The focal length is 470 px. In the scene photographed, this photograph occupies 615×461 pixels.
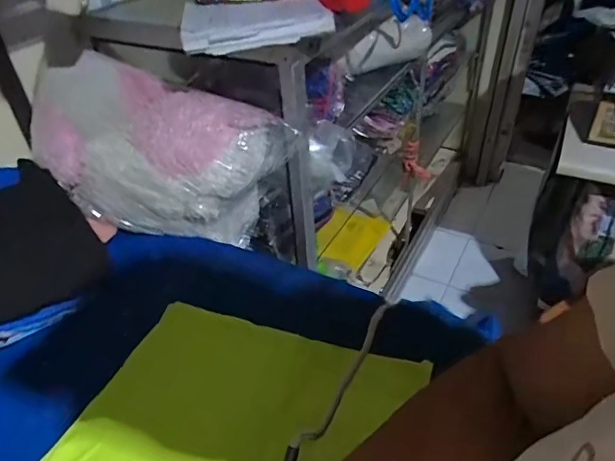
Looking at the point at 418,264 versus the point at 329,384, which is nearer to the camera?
the point at 329,384

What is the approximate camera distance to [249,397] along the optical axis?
56.6 centimetres

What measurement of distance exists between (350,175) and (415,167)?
0.372 meters

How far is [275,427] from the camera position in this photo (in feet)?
1.804

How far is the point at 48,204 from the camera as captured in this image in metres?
0.690

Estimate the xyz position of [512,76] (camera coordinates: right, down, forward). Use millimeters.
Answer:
(855, -644, 1961)

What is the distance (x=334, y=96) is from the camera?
99.3cm

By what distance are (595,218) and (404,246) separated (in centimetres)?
73.2

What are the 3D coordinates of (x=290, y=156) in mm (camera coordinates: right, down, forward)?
(-26, -114, 727)

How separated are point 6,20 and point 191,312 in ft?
2.095

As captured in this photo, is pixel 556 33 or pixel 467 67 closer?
pixel 467 67

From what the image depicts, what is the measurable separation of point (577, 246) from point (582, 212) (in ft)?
0.406

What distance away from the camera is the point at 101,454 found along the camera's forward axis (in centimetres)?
49.6

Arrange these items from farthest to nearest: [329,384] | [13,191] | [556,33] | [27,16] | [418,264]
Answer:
[556,33], [418,264], [27,16], [13,191], [329,384]

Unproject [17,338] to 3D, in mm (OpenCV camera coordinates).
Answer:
(-381, 141, 616)

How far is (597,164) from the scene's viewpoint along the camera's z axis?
113.2 cm

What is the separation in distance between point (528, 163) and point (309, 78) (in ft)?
6.803

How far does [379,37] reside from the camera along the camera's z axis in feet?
3.831

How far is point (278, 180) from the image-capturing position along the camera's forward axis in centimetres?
84.2

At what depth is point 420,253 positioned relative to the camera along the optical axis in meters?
1.795

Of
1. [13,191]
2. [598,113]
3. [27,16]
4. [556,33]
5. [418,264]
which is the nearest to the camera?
[13,191]

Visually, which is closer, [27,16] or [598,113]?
[27,16]

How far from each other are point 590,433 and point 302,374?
1.234ft
